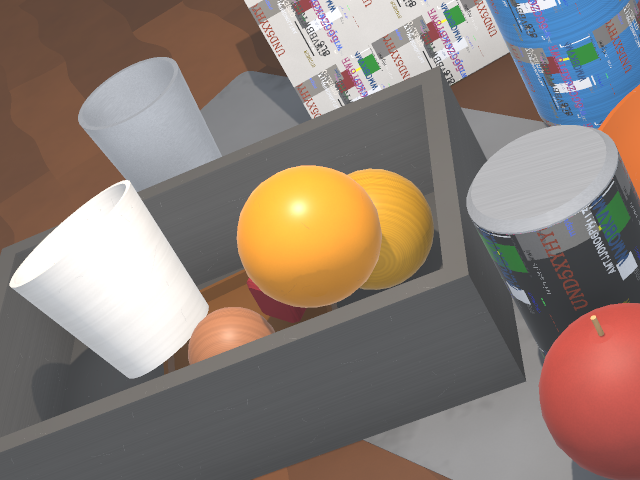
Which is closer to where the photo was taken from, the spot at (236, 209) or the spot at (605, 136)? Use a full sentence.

In this photo, of the spot at (236, 209) and the spot at (605, 136), the one closer to the camera is the spot at (605, 136).

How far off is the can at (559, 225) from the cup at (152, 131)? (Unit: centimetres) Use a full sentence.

Between the cup at (152, 131) and the can at (559, 225), the distance is 34.1 cm.

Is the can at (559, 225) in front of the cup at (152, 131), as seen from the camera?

Yes

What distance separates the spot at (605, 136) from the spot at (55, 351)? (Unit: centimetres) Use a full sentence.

The segment joining the spot at (605, 136) and the spot at (55, 351) has a length of 40.5 cm.

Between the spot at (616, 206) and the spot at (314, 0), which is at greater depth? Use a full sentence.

Of the spot at (616, 206) and the spot at (314, 0), the more distant from the viewpoint is the spot at (314, 0).

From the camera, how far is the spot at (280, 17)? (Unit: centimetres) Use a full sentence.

Relative to the camera, the spot at (280, 17) sits at a depth of 96.7 cm.

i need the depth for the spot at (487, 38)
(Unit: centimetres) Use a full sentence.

Along the camera's viewing axis, the spot at (487, 38) is 100.7 cm out.

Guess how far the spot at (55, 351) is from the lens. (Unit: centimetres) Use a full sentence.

Seen from the camera, the spot at (55, 351) lies at a depth of 95.5 cm.

